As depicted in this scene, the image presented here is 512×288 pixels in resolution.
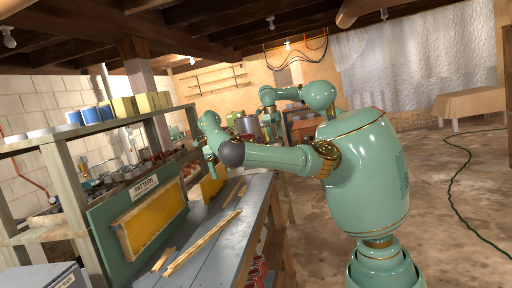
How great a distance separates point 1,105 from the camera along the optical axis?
9.015 ft

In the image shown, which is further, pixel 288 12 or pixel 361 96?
pixel 361 96

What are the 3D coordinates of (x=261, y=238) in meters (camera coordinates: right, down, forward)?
(0.035, 0.604, 1.809)

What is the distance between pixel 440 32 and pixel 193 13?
4649 millimetres

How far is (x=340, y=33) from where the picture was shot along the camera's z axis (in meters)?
5.42

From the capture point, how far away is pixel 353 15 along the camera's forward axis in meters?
2.80

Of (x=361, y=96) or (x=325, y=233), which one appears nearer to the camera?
(x=325, y=233)

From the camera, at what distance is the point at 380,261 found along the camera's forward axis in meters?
1.14

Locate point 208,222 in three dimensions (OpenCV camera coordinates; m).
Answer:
(-0.224, 0.371, 1.336)

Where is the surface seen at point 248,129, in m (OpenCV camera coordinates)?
(-0.103, -0.200, 3.894)

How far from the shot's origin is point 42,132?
3.243 feet

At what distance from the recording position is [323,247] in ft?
7.89

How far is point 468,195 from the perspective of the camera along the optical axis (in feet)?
8.85

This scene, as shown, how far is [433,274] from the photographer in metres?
1.85

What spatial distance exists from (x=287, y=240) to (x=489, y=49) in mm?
5484

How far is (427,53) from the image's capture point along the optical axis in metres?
5.20

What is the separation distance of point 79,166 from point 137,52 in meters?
1.69

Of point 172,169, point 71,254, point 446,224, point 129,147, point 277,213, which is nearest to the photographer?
point 172,169

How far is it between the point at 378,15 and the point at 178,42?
4.08 meters

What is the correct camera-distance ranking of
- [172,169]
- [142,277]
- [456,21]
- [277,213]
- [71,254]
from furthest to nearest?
1. [456,21]
2. [71,254]
3. [277,213]
4. [172,169]
5. [142,277]

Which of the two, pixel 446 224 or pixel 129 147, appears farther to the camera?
pixel 129 147

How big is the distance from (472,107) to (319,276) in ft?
13.68

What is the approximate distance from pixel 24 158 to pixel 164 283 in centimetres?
282.6
